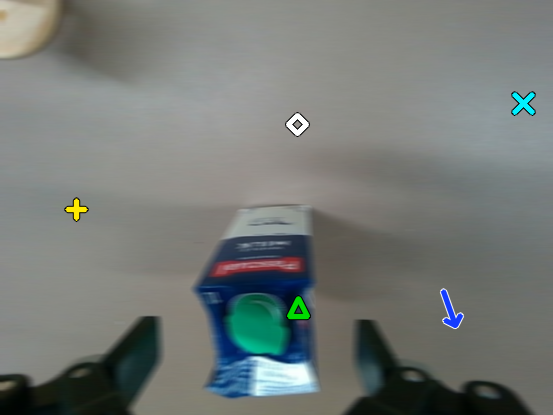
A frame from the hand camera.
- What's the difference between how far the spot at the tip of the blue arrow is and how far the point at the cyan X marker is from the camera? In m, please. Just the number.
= 0.062
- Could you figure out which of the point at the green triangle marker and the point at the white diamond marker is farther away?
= point at the white diamond marker
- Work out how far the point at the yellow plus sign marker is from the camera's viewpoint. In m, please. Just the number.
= 0.388
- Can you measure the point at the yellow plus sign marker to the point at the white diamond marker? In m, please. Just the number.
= 0.274
